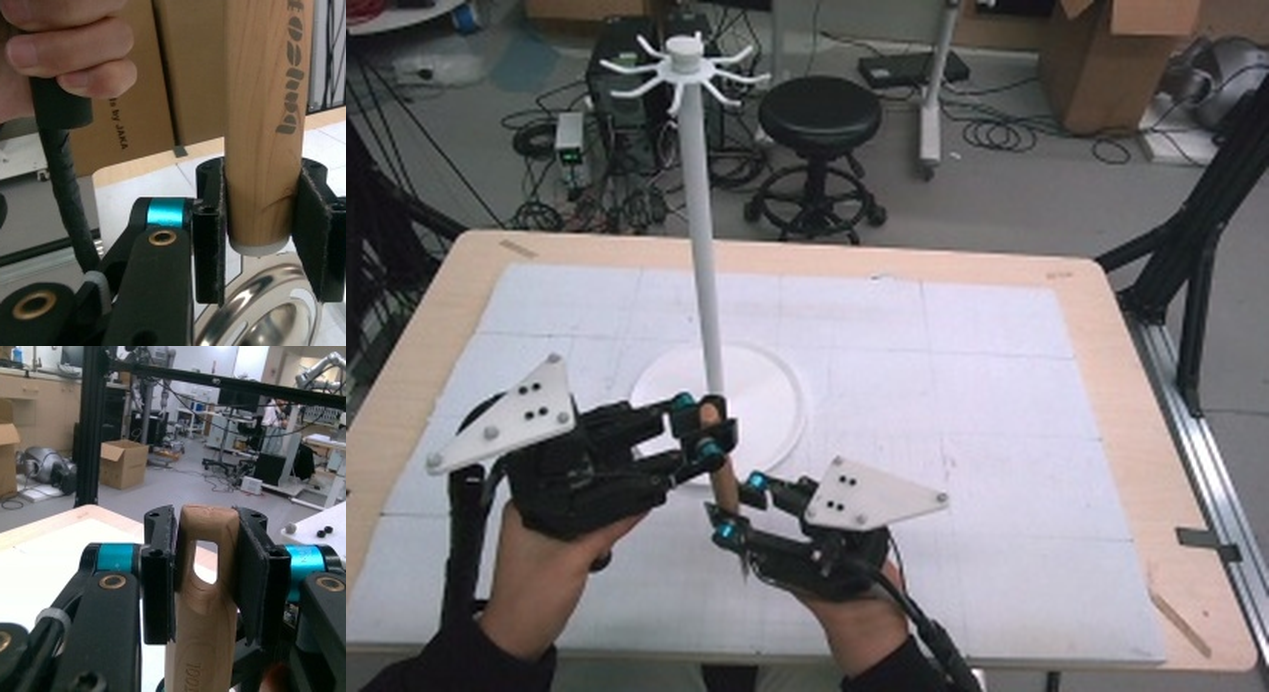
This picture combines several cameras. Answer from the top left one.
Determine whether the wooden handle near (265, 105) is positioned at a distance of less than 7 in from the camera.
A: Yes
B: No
A
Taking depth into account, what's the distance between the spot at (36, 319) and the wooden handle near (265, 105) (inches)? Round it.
3 in
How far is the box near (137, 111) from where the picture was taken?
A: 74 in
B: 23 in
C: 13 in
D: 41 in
A
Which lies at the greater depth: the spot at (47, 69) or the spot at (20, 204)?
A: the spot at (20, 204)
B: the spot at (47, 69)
A
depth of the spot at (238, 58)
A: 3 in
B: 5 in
A
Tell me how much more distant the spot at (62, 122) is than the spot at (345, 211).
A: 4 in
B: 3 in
A
